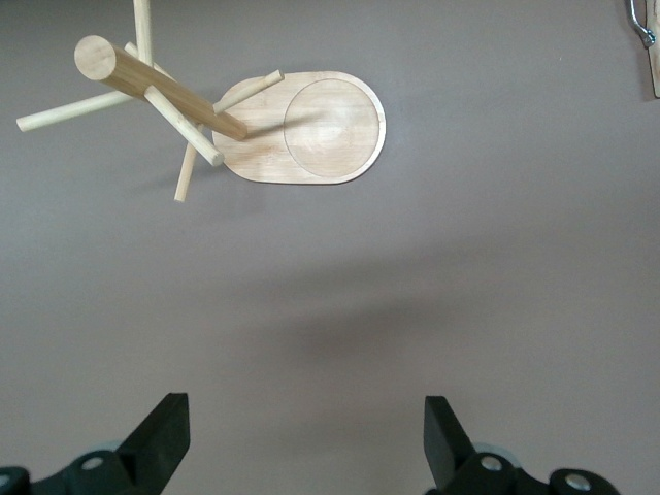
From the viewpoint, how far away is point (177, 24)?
0.49 meters

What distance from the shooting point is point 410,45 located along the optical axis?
484 mm

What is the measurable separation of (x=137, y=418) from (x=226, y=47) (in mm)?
529

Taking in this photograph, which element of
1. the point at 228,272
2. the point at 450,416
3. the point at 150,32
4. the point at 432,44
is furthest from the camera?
the point at 228,272

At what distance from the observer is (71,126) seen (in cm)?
52.1

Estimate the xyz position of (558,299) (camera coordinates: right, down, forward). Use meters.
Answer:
(0.297, 0.063, 0.523)

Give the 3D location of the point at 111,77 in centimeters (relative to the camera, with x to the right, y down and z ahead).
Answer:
(-13.1, -10.3, 23.5)

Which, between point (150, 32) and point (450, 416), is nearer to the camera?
point (450, 416)

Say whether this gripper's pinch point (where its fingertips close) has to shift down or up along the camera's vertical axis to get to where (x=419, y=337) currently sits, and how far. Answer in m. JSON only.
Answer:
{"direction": "down", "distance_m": 0.054}

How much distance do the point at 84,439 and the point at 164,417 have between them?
0.60 m

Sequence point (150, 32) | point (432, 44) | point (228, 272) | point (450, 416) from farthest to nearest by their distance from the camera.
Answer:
point (228, 272)
point (432, 44)
point (150, 32)
point (450, 416)

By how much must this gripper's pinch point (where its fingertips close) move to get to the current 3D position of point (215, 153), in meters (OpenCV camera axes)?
(-0.063, -0.124, 0.085)

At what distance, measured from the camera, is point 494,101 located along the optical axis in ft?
1.60

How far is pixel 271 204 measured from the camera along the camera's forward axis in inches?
20.60

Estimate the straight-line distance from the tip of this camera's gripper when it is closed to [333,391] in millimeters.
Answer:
417

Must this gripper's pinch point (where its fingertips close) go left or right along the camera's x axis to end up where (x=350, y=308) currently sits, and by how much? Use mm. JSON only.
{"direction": "right", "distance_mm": 33}

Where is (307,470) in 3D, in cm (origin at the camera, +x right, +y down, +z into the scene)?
(-3.7, 32.0, 58.0)

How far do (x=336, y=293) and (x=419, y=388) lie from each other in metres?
0.18

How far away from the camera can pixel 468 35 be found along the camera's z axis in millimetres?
479

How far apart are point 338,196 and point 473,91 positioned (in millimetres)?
210

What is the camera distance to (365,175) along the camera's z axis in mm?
511

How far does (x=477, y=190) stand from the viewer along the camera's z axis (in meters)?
0.51

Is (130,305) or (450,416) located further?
(130,305)

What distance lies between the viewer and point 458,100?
1.612 feet

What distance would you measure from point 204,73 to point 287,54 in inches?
4.24

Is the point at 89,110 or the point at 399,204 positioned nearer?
the point at 89,110

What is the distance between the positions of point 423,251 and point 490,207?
101 millimetres
